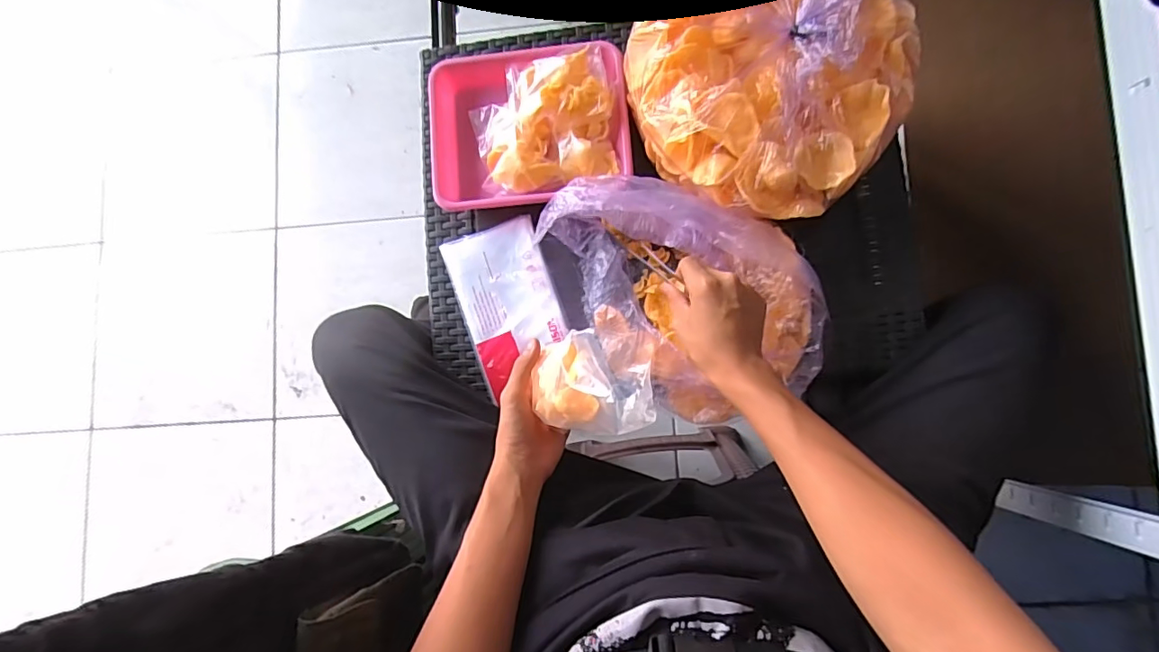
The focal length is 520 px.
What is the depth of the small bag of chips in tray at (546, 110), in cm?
58.1
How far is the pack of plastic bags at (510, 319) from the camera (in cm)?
58.6
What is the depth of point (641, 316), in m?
0.50
